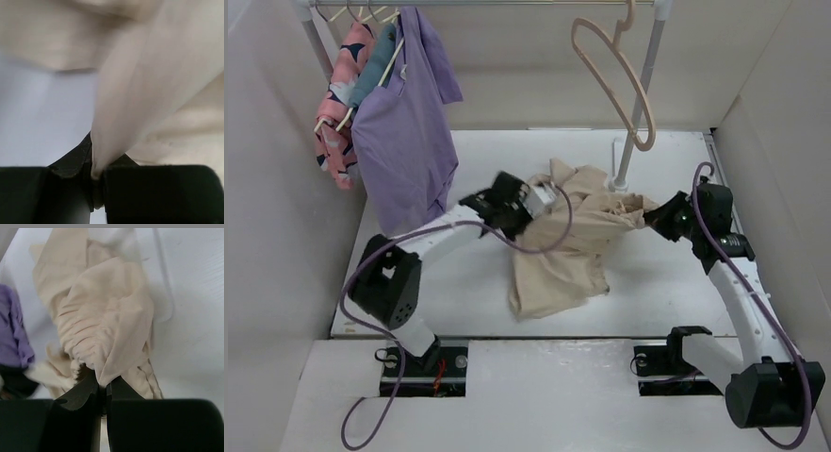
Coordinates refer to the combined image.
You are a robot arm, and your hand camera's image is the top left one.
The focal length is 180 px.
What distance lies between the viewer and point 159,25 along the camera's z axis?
0.526 ft

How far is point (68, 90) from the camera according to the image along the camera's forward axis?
20.1 centimetres

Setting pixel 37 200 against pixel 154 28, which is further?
pixel 154 28

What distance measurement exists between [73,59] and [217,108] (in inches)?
6.01

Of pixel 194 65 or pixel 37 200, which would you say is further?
pixel 194 65

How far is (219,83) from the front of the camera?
0.180 meters

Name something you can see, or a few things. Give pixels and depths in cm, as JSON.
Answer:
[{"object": "trousers", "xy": [142, 94], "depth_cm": 17.2}]

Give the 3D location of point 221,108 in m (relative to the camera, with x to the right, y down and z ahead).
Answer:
(0.111, -0.004, 0.188)

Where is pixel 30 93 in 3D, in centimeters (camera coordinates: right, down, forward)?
(-9.3, -2.2, 20.5)

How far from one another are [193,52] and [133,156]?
0.116 metres

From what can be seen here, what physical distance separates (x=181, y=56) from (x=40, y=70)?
14.5 cm

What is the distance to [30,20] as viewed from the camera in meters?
0.167

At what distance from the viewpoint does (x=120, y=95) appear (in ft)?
0.560

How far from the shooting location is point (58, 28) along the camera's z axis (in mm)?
161

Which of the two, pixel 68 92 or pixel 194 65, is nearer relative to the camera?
pixel 194 65

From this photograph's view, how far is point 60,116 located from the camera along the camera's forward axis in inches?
8.28

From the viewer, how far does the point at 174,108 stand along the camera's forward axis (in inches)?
7.14

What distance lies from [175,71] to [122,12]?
2.77 inches
